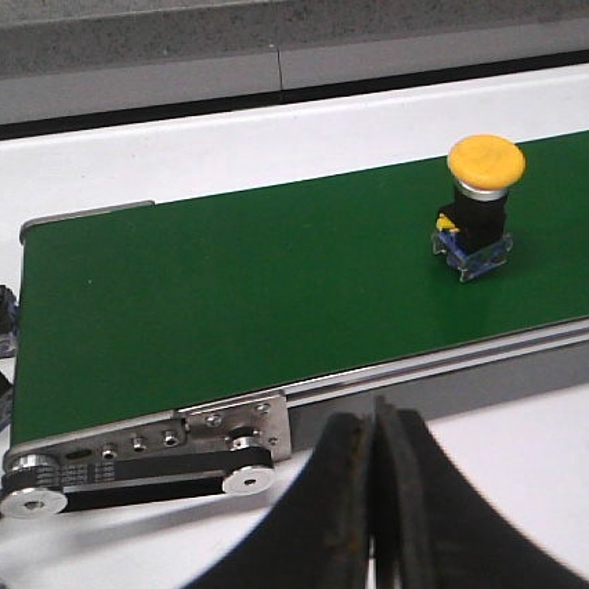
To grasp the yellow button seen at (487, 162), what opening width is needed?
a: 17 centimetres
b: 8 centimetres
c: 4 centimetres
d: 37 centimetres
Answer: c
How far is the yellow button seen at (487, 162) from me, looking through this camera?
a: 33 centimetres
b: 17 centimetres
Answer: a
